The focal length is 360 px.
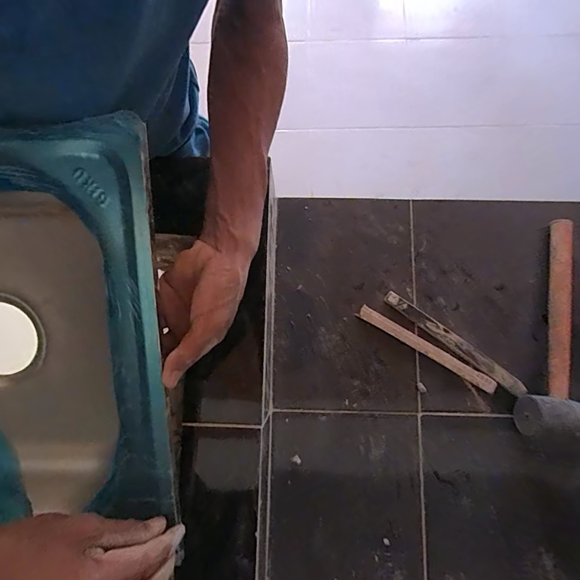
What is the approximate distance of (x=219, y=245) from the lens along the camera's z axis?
1.089 ft

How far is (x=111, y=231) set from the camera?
29.5cm

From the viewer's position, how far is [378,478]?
452mm

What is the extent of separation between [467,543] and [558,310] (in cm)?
32.1

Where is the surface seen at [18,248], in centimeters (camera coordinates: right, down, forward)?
(-30.9, -4.7, 40.4)

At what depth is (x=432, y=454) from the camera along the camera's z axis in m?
0.46

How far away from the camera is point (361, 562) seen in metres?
0.44

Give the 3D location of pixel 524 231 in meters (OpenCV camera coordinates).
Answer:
(0.339, -0.084, 0.514)

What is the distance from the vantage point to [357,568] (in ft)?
1.44

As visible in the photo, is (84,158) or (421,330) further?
(421,330)

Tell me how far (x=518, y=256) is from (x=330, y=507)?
16.99 inches

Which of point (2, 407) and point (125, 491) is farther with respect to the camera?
point (2, 407)

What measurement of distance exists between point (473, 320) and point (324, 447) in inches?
10.44

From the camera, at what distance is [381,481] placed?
45.1 centimetres

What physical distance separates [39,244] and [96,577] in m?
0.33

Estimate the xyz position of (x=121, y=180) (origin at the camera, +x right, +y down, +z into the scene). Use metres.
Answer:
(-0.136, -0.088, 0.287)

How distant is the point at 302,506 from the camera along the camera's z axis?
1.479 feet

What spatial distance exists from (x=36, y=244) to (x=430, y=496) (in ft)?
1.85

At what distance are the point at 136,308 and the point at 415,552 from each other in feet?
1.44

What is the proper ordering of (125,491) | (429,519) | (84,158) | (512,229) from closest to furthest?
(84,158) → (125,491) → (429,519) → (512,229)

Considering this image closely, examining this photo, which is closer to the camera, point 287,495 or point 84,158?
point 84,158

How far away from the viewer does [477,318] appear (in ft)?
1.61

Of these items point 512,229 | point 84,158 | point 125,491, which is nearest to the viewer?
point 84,158
